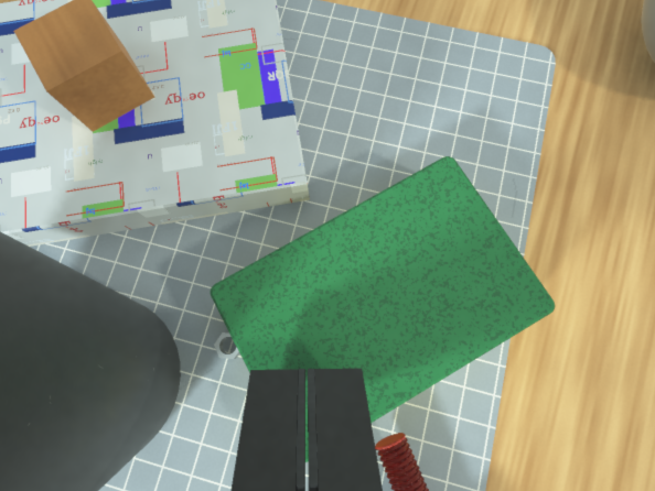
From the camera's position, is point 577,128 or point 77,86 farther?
point 577,128

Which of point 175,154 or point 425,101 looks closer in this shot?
point 175,154

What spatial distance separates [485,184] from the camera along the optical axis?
18.3 cm

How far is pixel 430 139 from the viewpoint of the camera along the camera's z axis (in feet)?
0.62

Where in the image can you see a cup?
(55, 377)

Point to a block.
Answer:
(84,63)

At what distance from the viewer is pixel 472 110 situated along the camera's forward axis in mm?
191

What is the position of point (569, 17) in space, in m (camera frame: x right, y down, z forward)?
(0.114, -0.108, 0.203)

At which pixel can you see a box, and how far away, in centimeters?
[157, 148], 16.6 centimeters

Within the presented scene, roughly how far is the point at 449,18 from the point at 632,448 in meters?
0.20

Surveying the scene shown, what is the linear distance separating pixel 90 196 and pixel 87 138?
25 millimetres

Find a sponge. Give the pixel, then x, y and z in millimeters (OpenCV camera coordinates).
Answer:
[387,291], at (21, 16, 148)

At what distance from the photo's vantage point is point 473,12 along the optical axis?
204 millimetres

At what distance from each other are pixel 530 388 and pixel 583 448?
2.8 centimetres

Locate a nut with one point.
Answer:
(221, 349)

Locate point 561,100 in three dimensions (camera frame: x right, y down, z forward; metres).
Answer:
(0.105, -0.065, 0.193)

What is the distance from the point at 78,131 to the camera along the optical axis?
16.8 cm

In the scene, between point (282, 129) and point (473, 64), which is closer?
point (282, 129)

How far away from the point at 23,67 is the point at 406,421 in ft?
0.69

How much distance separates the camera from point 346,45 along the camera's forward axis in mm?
199

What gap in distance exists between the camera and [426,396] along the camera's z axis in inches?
6.48

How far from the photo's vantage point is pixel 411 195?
0.509 ft
